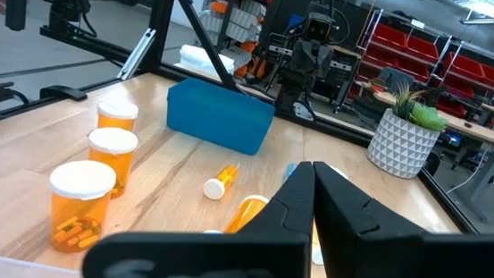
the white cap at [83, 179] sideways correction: Left: 0.171 m
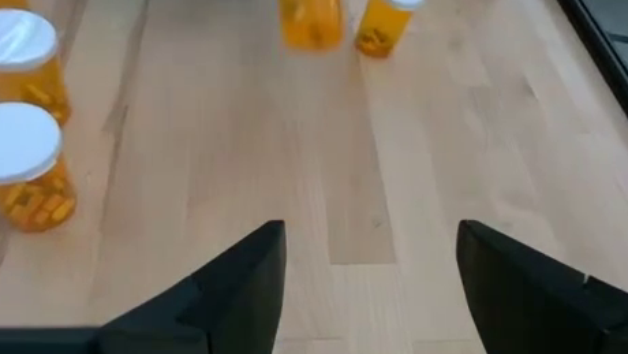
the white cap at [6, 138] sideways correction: Left: 0.164 m
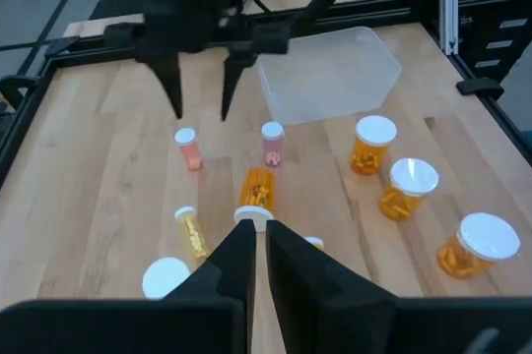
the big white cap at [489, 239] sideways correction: Right: 0.216 m
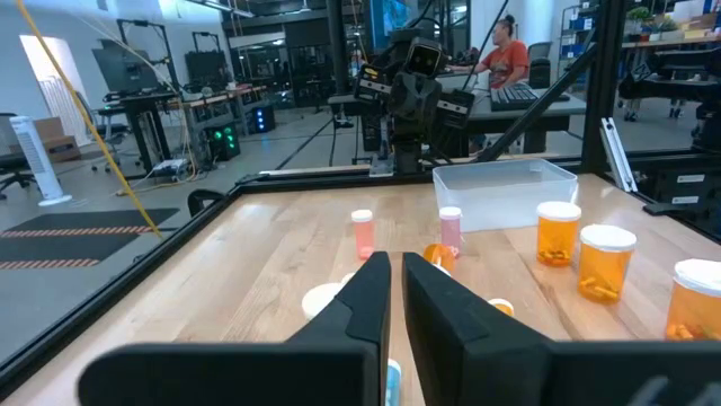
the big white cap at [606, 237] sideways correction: Right: 0.218 m
